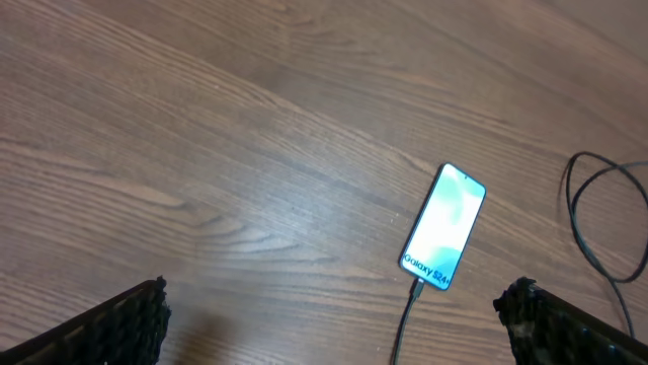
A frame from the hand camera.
farther from lens, point (163, 275) or the phone at (443, 227) = the phone at (443, 227)
estimated depth of point (33, 71) = 34 cm
point (464, 135) z distance from camera = 48 cm
point (338, 122) camera depth = 43 cm
depth reading for point (186, 258) = 35 cm
point (476, 228) / the phone at (443, 227) distance = 6 cm
viewer distance to point (467, 141) = 48 cm
point (476, 228) depth (from camera) = 46 cm
